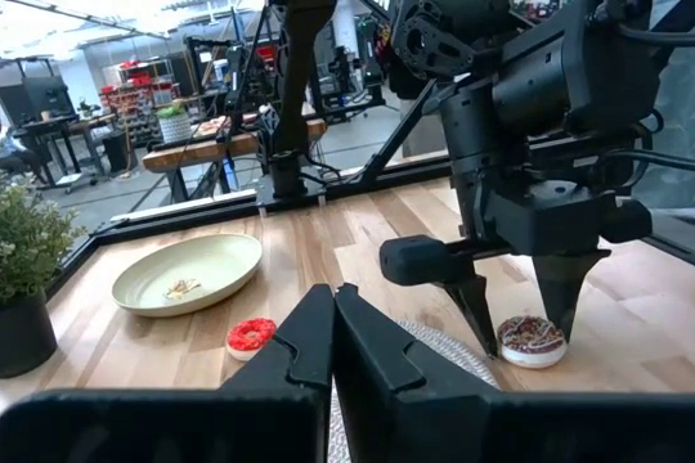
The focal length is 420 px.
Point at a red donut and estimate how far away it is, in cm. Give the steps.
Location: (251, 333)
Edges: (230, 354), (266, 318)
Size in pixels = √((266 - 230)² + (354 - 318)²) = 51 px
True size ≈ 4.8 cm
Distance = focal length · true size / size in pixels = 420 · 4.8 / 51 = 39.5 cm
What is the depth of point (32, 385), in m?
0.416
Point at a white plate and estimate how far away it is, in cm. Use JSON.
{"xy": [216, 259], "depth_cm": 62.5}
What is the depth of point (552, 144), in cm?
80.0
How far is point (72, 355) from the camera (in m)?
0.453
